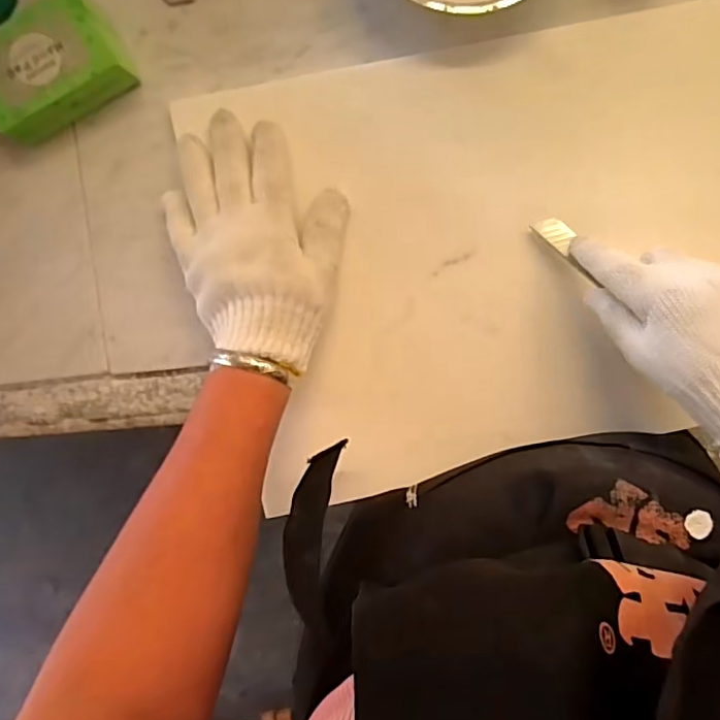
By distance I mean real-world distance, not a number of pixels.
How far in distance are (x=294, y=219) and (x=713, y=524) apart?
0.326 meters

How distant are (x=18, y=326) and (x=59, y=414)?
0.071 m

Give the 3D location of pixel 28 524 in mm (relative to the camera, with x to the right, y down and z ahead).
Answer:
(-709, 369, 1516)

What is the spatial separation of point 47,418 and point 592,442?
0.410 meters

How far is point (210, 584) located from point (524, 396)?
9.09 inches

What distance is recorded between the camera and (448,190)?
415 mm

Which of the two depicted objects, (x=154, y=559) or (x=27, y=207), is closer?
(x=154, y=559)

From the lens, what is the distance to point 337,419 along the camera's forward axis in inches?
16.95

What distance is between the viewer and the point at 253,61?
0.437 meters

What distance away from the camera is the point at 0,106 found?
445 millimetres

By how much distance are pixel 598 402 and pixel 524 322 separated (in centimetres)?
8.2

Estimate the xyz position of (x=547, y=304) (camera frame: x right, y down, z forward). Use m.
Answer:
(0.139, -0.041, 0.397)

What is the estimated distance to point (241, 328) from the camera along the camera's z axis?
39.5 cm

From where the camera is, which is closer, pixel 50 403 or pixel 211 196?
pixel 211 196

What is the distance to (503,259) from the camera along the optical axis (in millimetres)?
404

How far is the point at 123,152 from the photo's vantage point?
0.463m

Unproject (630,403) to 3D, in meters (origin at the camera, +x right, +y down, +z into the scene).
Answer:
(0.201, 0.032, 0.391)

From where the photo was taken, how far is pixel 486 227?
16.09 inches

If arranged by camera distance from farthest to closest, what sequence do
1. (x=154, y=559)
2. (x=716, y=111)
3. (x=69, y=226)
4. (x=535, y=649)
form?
(x=69, y=226) > (x=716, y=111) > (x=154, y=559) > (x=535, y=649)

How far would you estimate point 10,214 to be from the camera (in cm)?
48.1

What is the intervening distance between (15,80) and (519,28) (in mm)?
341

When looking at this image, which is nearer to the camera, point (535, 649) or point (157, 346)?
point (535, 649)

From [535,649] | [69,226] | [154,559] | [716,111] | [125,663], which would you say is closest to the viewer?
[535,649]
